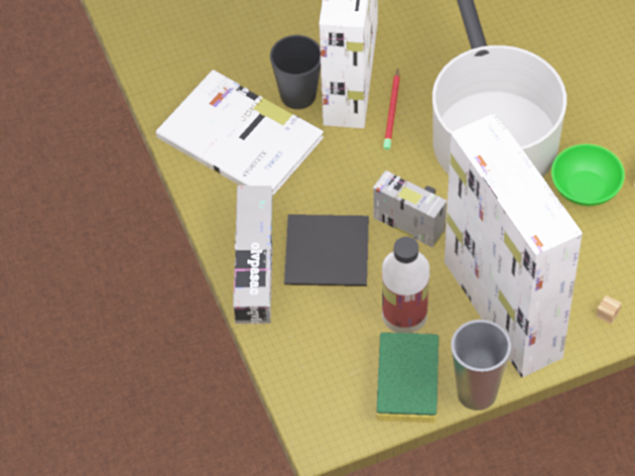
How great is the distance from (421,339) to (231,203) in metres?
0.33

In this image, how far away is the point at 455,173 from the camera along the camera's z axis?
7.754 ft

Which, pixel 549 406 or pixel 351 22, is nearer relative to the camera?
pixel 351 22

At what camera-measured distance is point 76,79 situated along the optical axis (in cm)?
363.9

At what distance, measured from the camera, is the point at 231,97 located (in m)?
2.69

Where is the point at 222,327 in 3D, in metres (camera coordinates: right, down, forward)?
(-0.157, 0.149, 3.344)

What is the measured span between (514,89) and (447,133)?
17.5cm

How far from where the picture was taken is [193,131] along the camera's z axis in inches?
104.64

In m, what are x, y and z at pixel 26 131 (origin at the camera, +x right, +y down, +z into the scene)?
(-0.517, -0.189, 3.578)

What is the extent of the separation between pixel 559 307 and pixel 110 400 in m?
1.12

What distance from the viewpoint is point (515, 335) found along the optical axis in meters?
2.41

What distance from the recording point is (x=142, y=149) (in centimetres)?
355.0

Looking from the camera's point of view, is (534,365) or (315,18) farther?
(315,18)

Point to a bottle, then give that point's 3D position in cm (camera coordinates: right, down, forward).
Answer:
(405, 288), at (10.5, 6.0, 240.5)

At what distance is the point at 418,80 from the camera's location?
2.71 metres

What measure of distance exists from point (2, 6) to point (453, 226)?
1545 mm

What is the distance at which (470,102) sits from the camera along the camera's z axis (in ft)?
8.80

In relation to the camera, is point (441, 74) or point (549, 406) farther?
point (549, 406)
